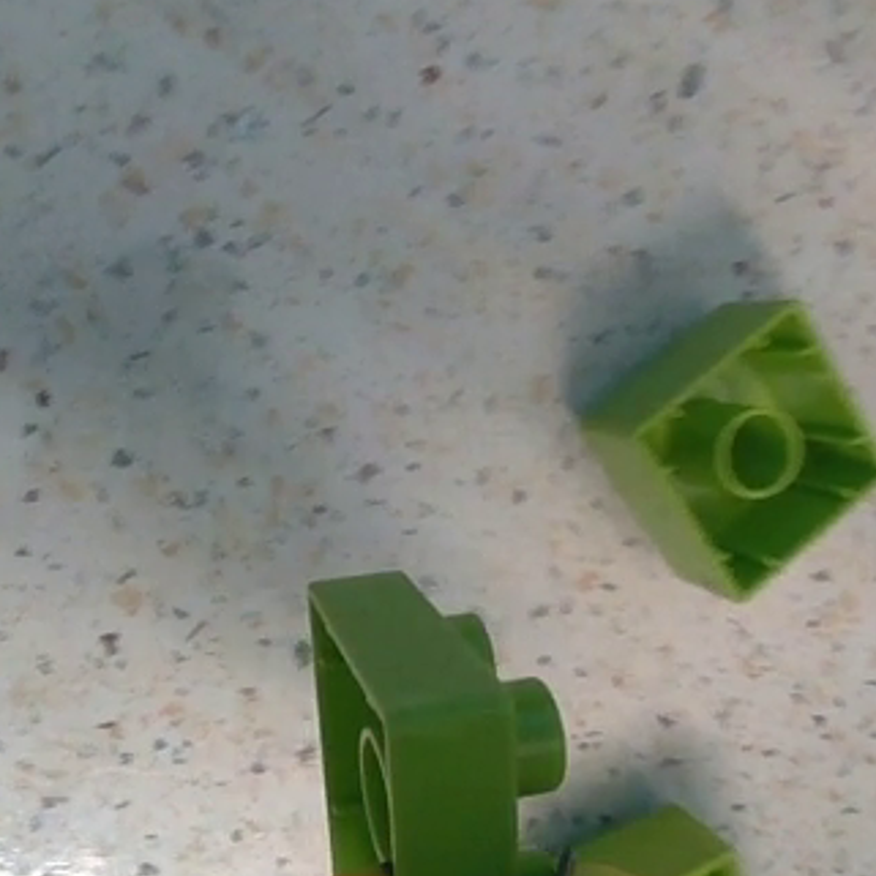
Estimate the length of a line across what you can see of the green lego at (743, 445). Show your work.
Real size ≈ 3.5 cm
Opposite edges: (670, 347), (812, 537)
Apparent size = sqrt((812 - 670)^2 + (537 - 347)^2) = 237 px
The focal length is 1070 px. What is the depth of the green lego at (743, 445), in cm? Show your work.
Depth = focal length * real size / apparent size = 1070 * 3.5 / 237 = 15.8 cm
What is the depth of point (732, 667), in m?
0.18
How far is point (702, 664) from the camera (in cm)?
18.1
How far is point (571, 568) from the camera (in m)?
0.17
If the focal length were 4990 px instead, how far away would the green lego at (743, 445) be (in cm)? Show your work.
Depth = focal length * real size / apparent size = 4990 * 3.5 / 237 = 73.7 cm
